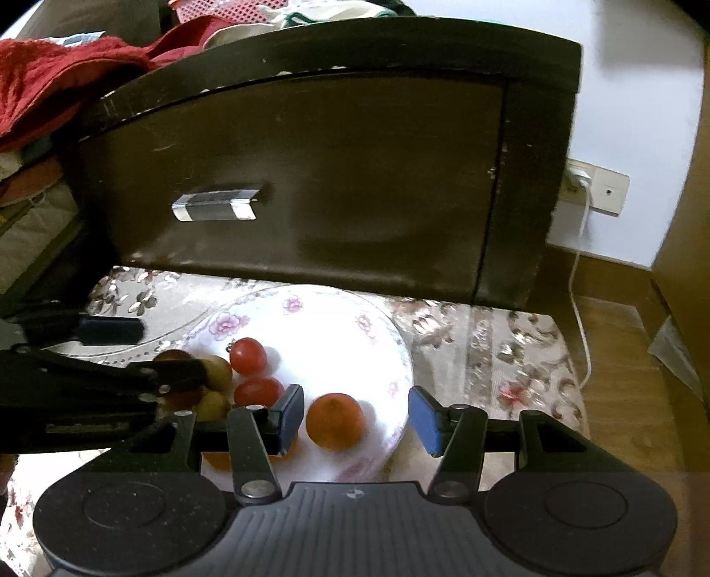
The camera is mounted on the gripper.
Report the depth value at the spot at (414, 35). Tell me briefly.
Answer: Close to 5.4 inches.
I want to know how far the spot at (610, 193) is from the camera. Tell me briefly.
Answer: Looks like 18.7 inches.
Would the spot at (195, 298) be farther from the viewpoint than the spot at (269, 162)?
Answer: Yes.
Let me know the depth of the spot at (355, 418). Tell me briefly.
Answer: Approximately 7.2 inches.
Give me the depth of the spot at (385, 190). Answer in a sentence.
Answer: It's about 8.9 inches away.
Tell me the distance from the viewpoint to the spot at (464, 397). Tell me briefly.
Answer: Around 8.5 inches.
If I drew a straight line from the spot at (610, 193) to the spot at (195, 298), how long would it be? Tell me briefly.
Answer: Just about 28.4 inches.
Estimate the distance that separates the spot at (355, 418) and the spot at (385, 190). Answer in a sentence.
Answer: I'd say 6.1 inches.
